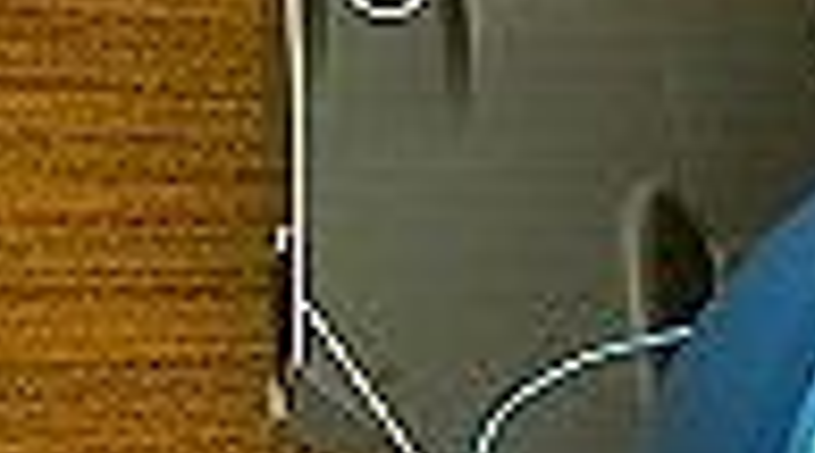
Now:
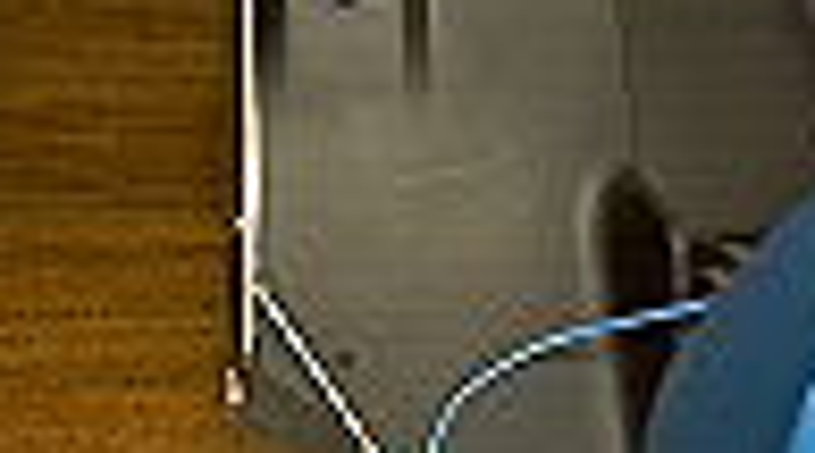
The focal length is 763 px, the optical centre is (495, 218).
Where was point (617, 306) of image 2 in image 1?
[655, 319]
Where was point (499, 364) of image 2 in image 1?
[539, 381]
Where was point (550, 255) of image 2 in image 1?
[591, 270]
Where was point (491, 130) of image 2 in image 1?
[532, 146]
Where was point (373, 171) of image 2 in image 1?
[417, 187]
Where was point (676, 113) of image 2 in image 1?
[711, 128]
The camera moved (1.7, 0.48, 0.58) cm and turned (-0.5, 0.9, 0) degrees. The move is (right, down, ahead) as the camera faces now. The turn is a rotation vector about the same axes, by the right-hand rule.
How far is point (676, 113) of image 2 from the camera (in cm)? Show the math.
Same point in image 1: (711, 128)
Lens distortion: small
Corrected for the turn = (711, 128) rotated by (0.5, -0.9, 0) degrees = (698, 122)
Parallax in x = 698 - 676 = 22 px
Pixels from centre = 698 - 495 = 203 px
Depth = (focal length * move right - pixels from centre * move ahead) / parallax = (763 * 1.7 - 203 * 0.58) / 22 = (1297.1 - 117.74) / 22 = 1179.36 / 22 = 53.6 cm
